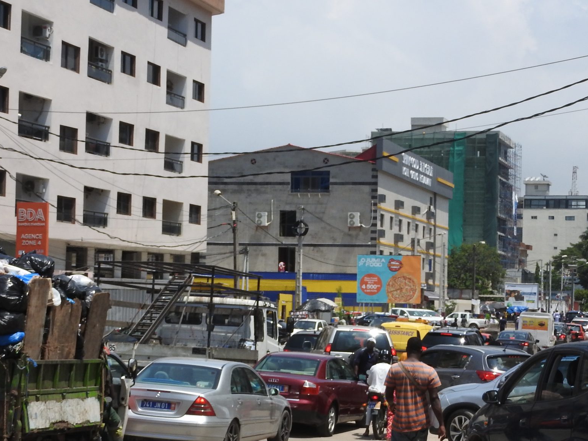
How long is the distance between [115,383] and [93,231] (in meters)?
34.6

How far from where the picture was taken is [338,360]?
2092 cm

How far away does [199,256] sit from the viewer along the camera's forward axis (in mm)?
56203

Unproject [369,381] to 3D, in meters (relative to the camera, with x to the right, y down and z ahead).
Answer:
(1.36, 2.91, 19.33)

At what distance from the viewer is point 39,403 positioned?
10779 millimetres

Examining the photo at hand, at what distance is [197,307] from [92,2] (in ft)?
78.6

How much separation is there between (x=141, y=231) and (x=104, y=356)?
38466 mm

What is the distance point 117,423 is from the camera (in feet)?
41.4

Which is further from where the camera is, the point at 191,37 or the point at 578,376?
the point at 191,37

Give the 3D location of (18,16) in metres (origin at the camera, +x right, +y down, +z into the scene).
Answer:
(-10.70, -7.91, 41.49)

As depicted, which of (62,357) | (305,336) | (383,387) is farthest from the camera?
(305,336)

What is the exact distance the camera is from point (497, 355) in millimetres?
20616

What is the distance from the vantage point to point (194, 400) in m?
15.2

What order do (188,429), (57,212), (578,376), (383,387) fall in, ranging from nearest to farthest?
1. (578,376)
2. (188,429)
3. (383,387)
4. (57,212)

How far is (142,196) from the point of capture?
50.7m

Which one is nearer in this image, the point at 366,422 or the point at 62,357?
the point at 62,357

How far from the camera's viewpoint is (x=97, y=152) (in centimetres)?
4741

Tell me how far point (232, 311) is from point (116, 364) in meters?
10.8

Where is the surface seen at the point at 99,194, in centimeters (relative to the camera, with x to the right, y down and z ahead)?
(-871, -118, 4795)

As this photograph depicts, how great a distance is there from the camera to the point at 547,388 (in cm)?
979

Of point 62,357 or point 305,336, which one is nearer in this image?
point 62,357

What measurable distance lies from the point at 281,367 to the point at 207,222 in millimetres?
43746

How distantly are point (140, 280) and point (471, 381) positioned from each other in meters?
11.2
